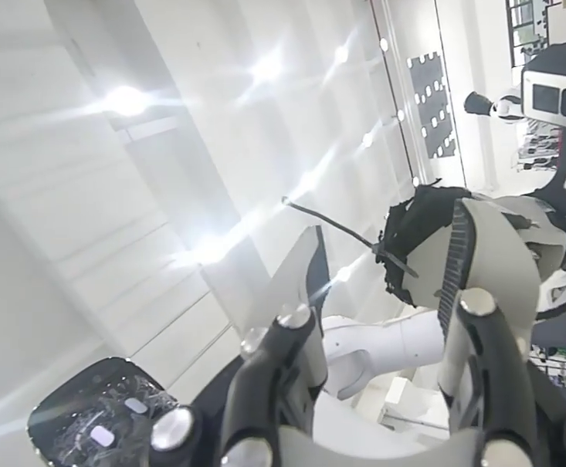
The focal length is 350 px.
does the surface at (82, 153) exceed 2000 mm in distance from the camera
yes

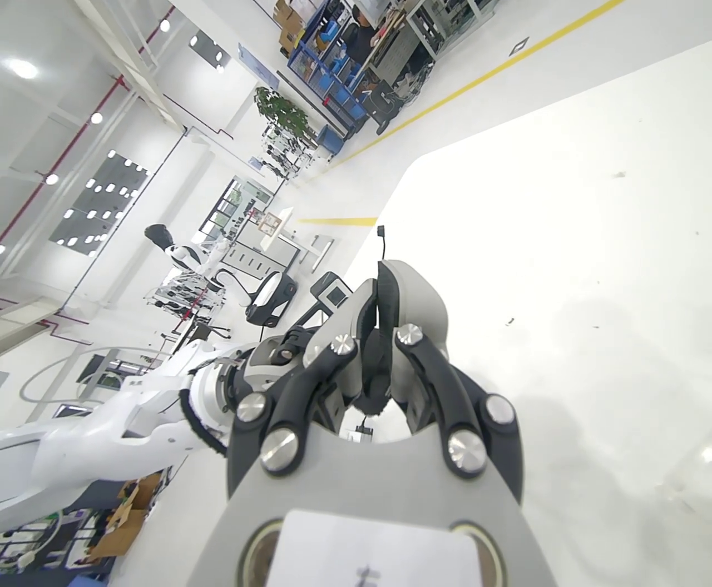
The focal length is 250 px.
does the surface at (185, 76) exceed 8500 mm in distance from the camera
no

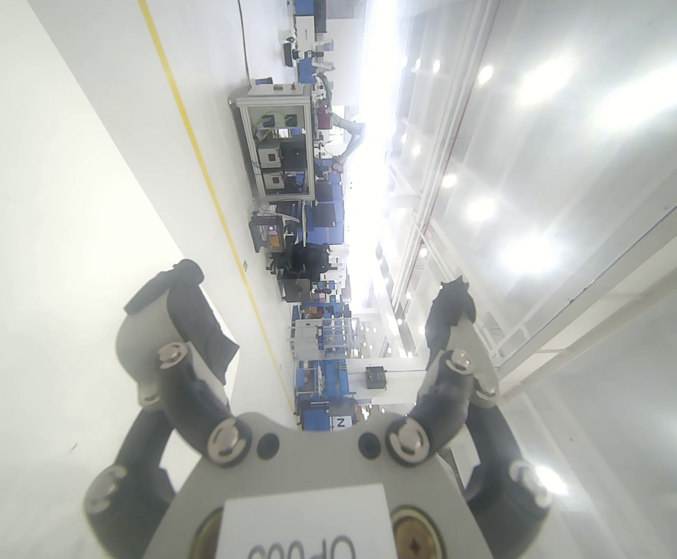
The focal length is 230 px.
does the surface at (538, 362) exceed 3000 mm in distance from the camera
yes

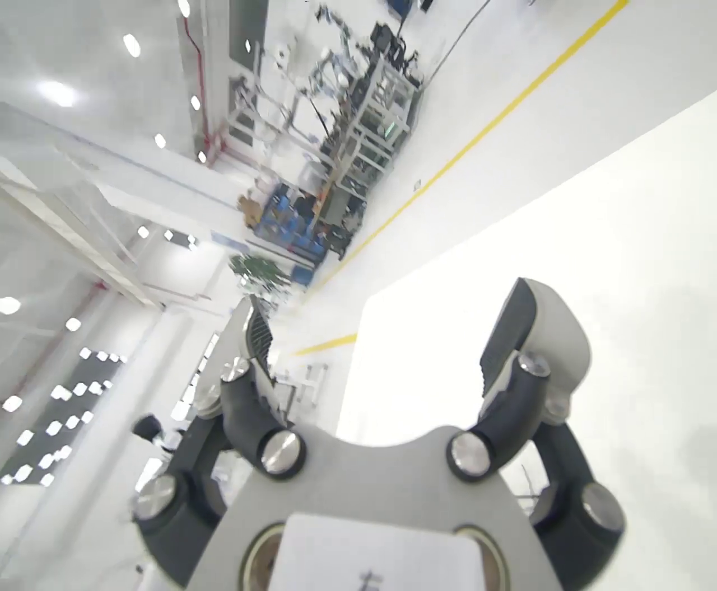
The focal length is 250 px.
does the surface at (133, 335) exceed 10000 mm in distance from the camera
no

